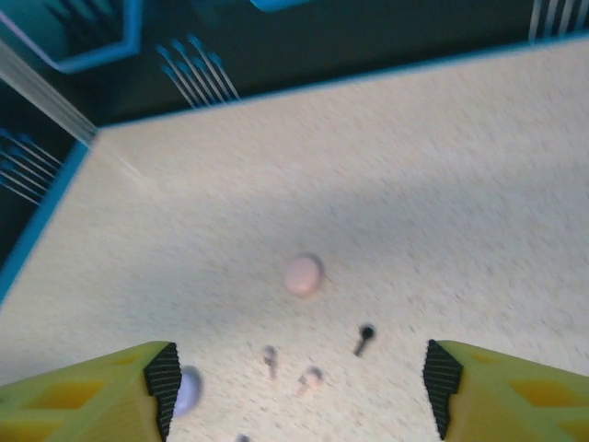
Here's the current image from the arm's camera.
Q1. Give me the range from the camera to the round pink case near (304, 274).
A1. Around 0.43 meters.

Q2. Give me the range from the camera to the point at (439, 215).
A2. Around 0.43 meters.

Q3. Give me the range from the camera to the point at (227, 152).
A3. Around 0.63 meters.

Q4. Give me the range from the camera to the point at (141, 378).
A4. Around 0.07 meters.

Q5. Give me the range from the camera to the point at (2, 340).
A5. Around 0.60 meters.

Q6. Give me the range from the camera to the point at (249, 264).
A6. Around 0.49 meters.

